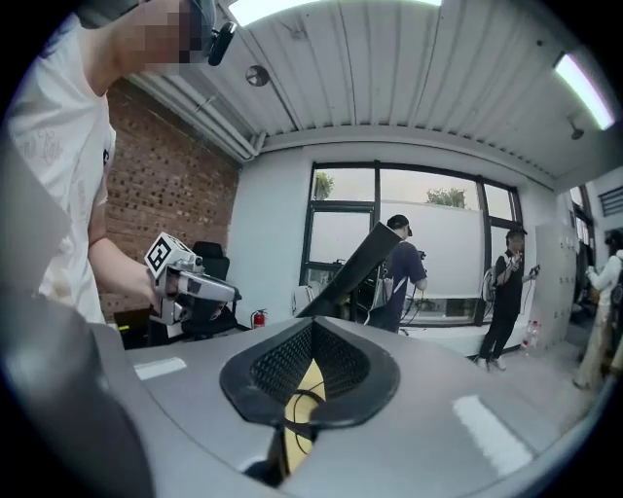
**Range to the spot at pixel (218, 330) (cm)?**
From the lens, the spot at pixel (218, 330) is about 107.0 centimeters away.

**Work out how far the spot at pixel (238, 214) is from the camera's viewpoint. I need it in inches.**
The z-distance from the camera to the spot at pixel (238, 214) is 82.0 inches.

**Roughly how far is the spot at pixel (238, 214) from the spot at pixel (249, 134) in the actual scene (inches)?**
The distance from the spot at pixel (238, 214) to the spot at pixel (249, 134) is 50.1 inches.

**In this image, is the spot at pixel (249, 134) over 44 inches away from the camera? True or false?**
True

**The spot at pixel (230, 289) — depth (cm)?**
The distance from the camera to the spot at pixel (230, 289) is 21.6 centimeters.

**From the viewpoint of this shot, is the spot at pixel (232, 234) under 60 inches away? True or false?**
False

